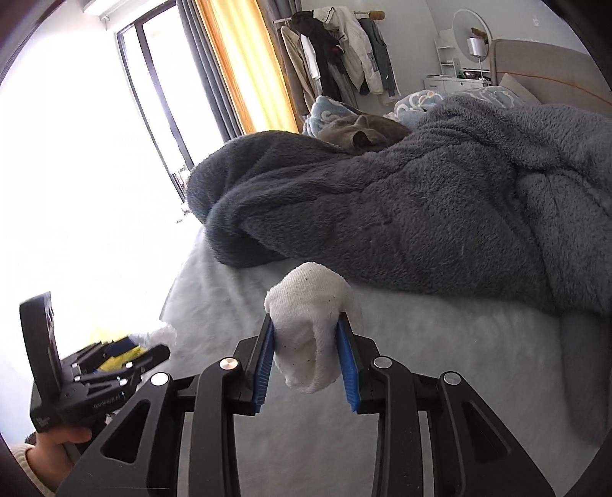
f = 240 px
Is the spot at pixel (170, 365) out past 14 inches from the camera? Write 1 for yes and 0 for no.
0
How far into the scene is the spot at pixel (301, 361), counting from the camera, in inches?
4.2
So how far is the spot at pixel (222, 170) from the spot at pixel (456, 336), in inches?
14.8
Next, the distance between the spot at pixel (293, 220) and the spot at pixel (271, 114). Use inches.
69.5
